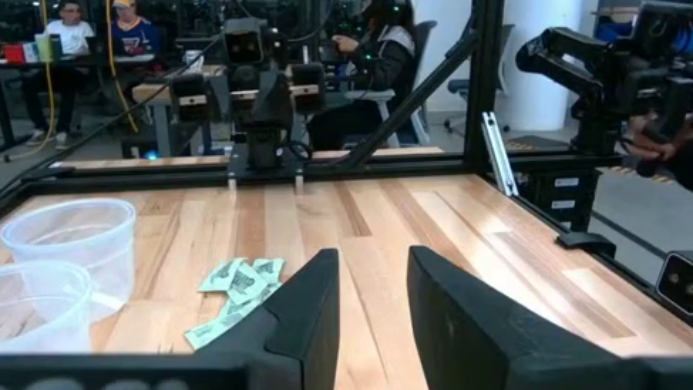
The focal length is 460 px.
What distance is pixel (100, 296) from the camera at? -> Around 39.9 cm
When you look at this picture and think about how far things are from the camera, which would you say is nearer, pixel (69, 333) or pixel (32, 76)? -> Pixel (69, 333)
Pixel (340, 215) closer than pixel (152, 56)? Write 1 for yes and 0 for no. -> 1
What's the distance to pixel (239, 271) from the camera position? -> Around 47.1 cm
